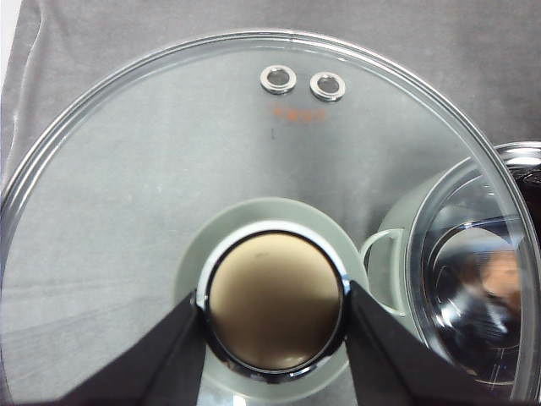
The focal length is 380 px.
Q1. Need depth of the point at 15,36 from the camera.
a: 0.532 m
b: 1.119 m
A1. a

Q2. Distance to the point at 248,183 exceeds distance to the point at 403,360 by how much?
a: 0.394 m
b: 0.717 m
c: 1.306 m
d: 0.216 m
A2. a

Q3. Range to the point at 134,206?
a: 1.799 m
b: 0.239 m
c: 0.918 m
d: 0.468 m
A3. d

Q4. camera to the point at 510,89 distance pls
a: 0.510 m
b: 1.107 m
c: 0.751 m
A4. a

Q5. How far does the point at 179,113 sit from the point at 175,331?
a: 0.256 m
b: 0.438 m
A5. b

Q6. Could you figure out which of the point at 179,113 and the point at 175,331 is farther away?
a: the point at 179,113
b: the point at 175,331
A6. a

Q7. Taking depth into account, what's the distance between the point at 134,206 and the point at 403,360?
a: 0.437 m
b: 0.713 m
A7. a

